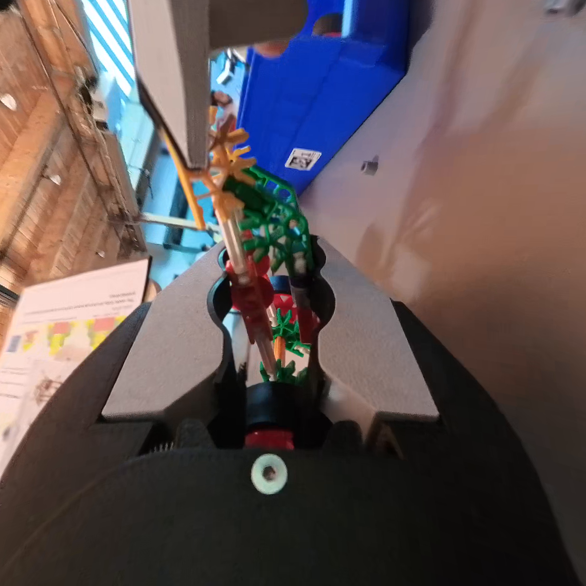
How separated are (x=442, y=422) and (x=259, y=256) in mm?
70

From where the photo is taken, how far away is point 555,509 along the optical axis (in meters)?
0.099

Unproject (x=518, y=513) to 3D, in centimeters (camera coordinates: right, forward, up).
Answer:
(3.6, 5.4, -3.5)

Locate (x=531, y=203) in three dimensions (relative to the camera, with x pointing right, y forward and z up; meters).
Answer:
(0.087, 0.112, 0.034)

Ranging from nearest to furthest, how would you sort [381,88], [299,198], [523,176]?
[523,176] → [381,88] → [299,198]

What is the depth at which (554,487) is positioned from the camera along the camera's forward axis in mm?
100

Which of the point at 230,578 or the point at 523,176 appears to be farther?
the point at 523,176

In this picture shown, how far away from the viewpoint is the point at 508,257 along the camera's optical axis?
0.388ft

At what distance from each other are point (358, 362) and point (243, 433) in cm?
4.7

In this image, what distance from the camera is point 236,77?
104.97 inches

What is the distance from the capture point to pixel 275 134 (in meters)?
0.256

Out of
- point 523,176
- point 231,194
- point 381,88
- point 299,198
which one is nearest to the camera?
point 231,194

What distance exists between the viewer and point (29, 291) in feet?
1.295

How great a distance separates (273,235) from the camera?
3.94 inches

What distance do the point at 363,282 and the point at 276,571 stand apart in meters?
0.078

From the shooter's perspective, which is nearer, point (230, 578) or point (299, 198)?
point (230, 578)

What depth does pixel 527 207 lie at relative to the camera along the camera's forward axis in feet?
0.371

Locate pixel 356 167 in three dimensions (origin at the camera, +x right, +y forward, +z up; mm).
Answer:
(54, 250, 110)

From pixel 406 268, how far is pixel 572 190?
3.19 inches

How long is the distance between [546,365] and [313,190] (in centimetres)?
30.1

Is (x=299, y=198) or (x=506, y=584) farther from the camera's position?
(x=299, y=198)

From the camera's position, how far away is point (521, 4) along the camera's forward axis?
0.121 m

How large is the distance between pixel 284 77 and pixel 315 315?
0.170 meters
